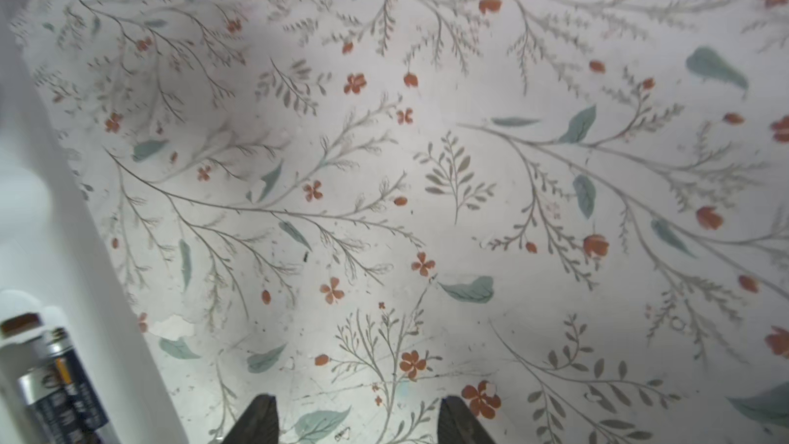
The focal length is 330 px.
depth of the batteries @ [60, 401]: 11.1 cm
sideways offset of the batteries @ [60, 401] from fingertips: left: 9.9 cm
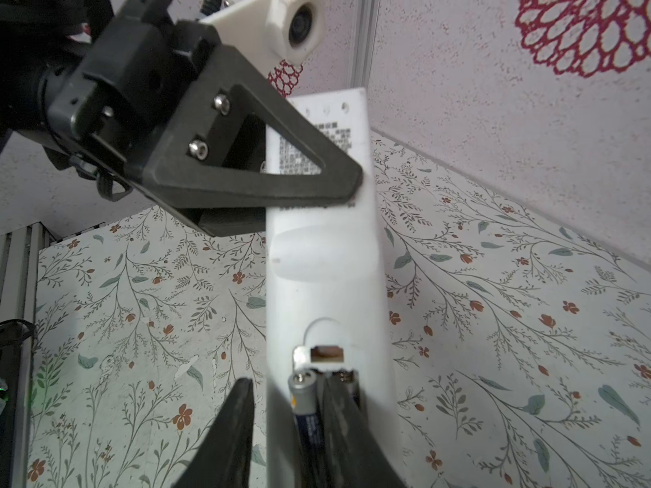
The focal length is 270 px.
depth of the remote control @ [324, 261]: 10.7 cm
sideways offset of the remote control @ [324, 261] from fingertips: right: 1.5 cm
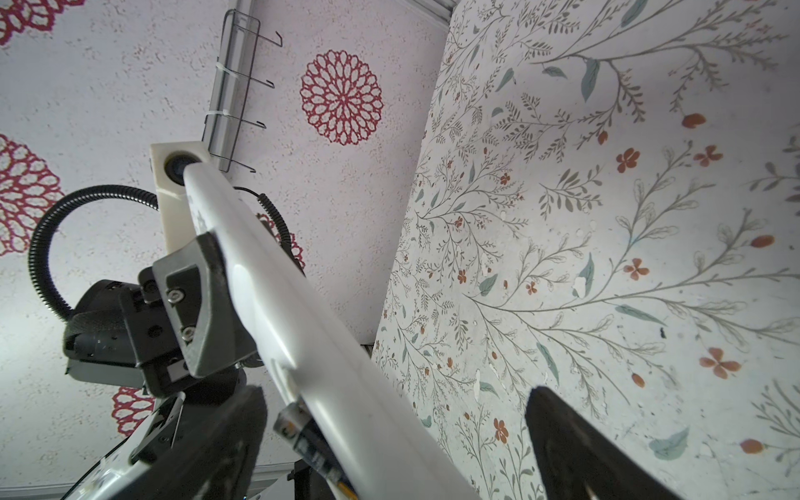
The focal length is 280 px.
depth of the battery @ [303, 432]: 8.8 cm
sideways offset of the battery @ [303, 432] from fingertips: left: 2.9 cm
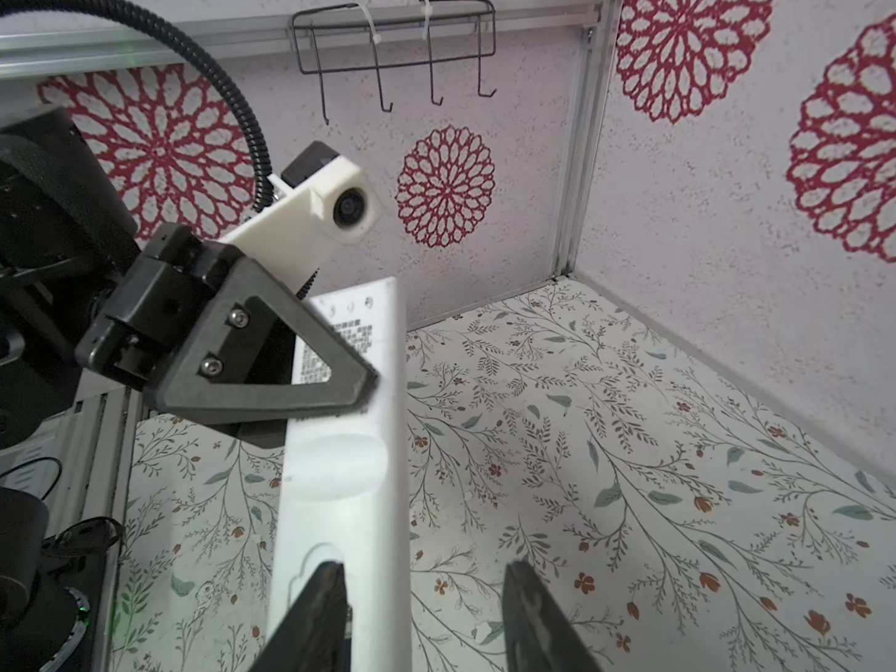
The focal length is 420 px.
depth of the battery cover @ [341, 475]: 14.7 cm
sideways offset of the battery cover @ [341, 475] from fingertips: left: 2.8 cm
